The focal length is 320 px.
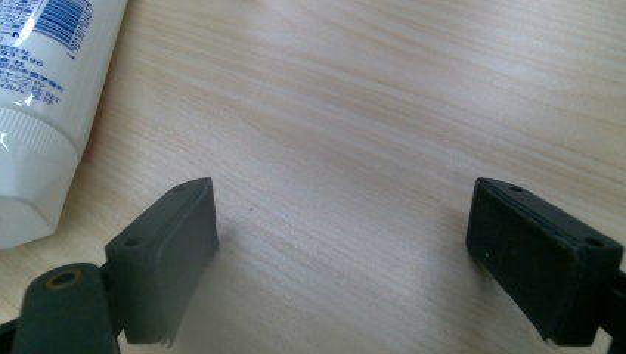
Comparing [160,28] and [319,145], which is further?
[160,28]

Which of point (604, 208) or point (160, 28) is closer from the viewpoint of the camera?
point (604, 208)

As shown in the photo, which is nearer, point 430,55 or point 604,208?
point 604,208

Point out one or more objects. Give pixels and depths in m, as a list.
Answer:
- tube (42, 111): 0.100 m

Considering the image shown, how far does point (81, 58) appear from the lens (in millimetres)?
119

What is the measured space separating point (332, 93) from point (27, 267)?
0.414ft

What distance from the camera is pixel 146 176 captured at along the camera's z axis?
11.7 centimetres

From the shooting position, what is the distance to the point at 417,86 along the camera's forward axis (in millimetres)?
138

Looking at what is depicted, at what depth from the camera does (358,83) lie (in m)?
0.139

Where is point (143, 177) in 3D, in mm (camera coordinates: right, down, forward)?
(-61, 0, 116)

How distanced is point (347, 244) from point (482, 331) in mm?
48

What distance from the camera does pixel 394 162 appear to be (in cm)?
12.2

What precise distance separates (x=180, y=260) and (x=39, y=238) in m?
0.065

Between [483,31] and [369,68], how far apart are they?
0.062 metres

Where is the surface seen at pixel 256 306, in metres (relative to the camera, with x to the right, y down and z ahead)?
(-0.018, 0.041, 0.101)

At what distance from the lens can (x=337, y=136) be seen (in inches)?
4.90

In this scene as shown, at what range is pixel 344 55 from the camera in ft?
0.476

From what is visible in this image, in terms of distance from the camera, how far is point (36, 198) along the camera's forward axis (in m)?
0.092
